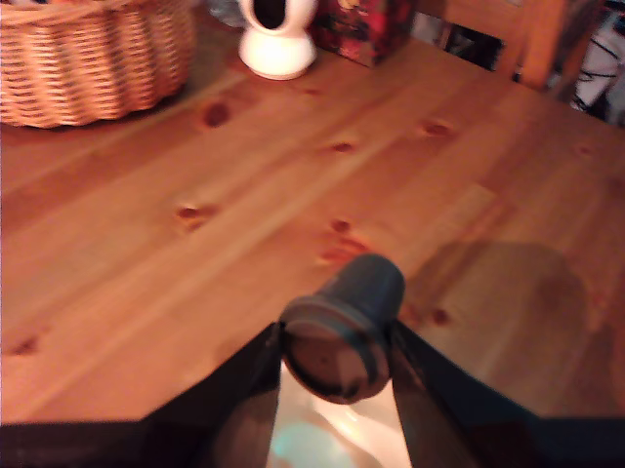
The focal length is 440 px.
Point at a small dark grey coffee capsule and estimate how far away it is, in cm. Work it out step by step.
Position in the image: (344, 319)
Edge pixels: (281, 316), (389, 334)
Size in pixels = √((389 - 281)² + (334 - 316)²) = 109 px
True size ≈ 3.1 cm
Depth = focal length · true size / size in pixels = 440 · 3.1 / 109 = 12.5 cm
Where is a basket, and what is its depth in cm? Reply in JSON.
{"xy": [87, 58], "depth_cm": 36.5}
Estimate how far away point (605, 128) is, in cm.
48.7
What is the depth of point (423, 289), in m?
0.335
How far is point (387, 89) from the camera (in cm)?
50.8
